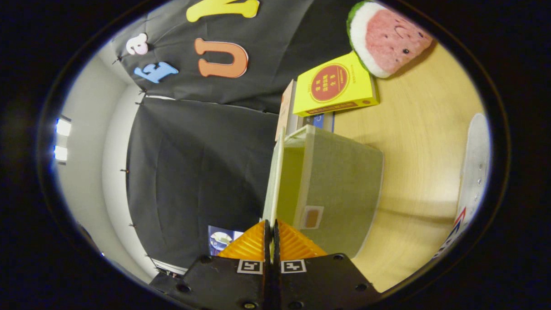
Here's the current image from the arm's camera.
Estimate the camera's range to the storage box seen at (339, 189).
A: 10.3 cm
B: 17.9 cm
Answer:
B
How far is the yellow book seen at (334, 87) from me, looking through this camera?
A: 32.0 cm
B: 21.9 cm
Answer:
A
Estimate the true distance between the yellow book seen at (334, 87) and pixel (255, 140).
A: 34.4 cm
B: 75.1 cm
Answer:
B
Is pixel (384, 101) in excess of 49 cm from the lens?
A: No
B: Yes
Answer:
A
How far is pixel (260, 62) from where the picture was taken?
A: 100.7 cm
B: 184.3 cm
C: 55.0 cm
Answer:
C
